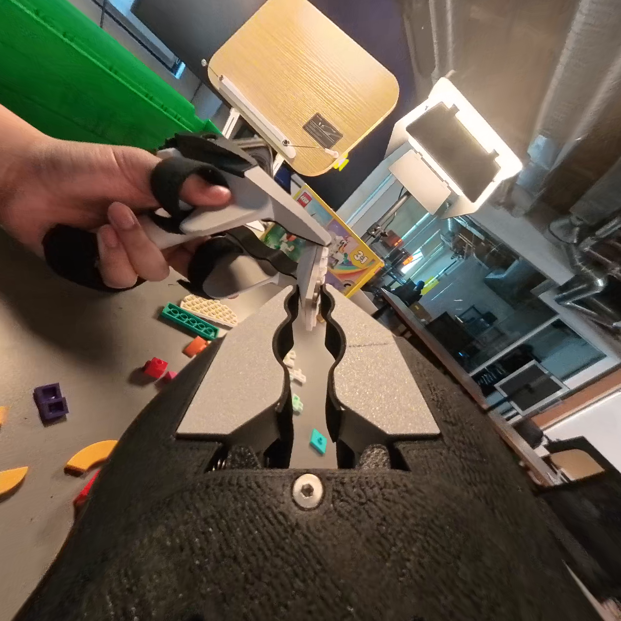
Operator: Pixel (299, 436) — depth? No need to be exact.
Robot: 22 cm
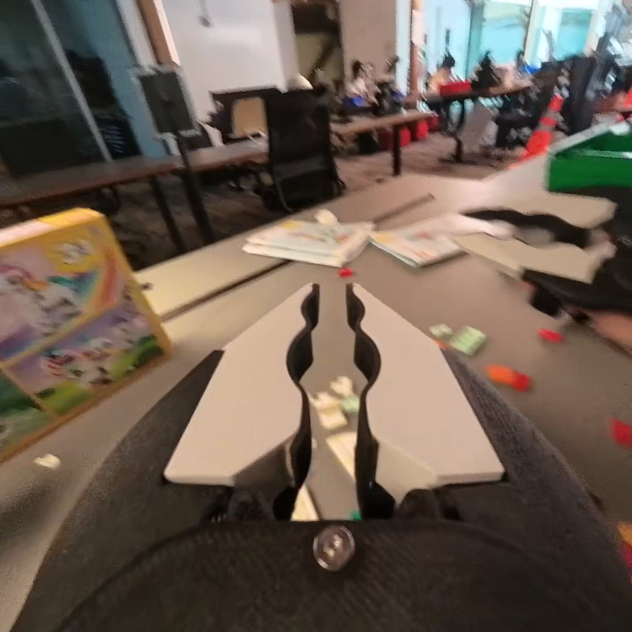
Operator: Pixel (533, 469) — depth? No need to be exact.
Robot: 6 cm
